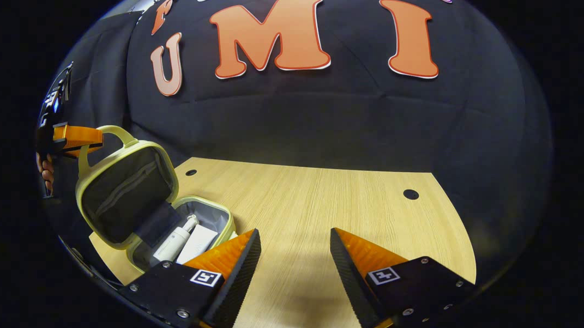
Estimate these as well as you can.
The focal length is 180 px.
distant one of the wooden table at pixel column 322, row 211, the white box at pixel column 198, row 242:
The wooden table.
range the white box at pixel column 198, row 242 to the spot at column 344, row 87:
55.1 centimeters.
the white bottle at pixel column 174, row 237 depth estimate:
30.0 centimeters.
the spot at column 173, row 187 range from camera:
38.2 centimeters.
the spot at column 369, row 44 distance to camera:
29.7 centimeters.
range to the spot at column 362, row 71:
35.3 centimeters.
